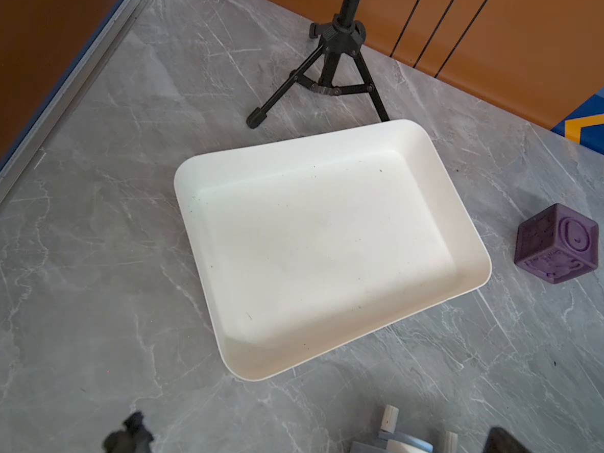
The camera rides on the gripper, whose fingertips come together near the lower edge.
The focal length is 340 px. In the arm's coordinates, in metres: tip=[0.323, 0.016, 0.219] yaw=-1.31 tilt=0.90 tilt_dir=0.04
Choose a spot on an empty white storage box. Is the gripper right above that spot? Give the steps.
Empty white storage box: pixel (319, 238)
Going straight down, the gripper lands at: (255, 423)
Offset right in the picture ≈ 0.053 m
Offset up in the picture ≈ 0.160 m
Picture right, in the arm's axes = (cos(yaw), sin(yaw)) = (cos(-1.31), sin(-1.31)) = (0.258, -0.966)
Picture up, in the arm's axes = (-sin(yaw), cos(yaw)) = (0.966, 0.258)
Move = offset right × picture right + offset up × picture up = 0.053 × (0.258, -0.966) + 0.160 × (0.966, 0.258) = (0.168, -0.010) m
Goal = tip + move = (0.323, 0.016) + (0.168, -0.010) = (0.491, 0.006) m
Distance to move = √(0.168² + (-0.010)²) = 0.168 m
Lined up (within 0.02 m)? 0.168 ≥ 0.02, so no
